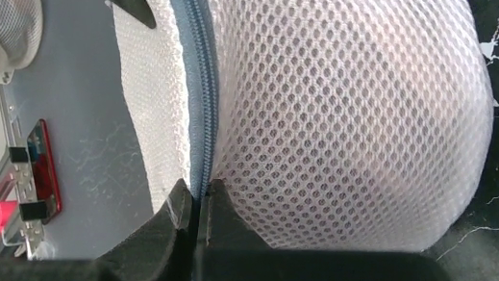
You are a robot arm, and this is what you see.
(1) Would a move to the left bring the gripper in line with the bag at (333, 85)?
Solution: No.
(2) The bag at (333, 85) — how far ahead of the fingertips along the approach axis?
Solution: Around 1.9 cm.
